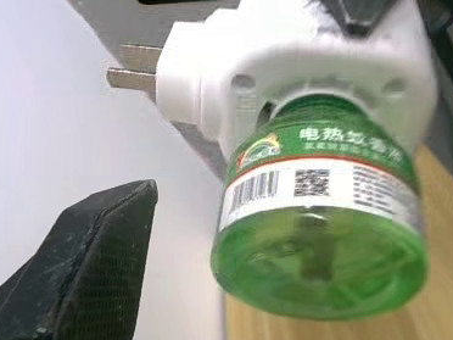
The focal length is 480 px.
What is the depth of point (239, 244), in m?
0.089
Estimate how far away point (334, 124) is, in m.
0.093
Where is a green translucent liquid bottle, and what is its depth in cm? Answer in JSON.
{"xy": [319, 240], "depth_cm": 8.7}
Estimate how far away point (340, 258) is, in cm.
9.1
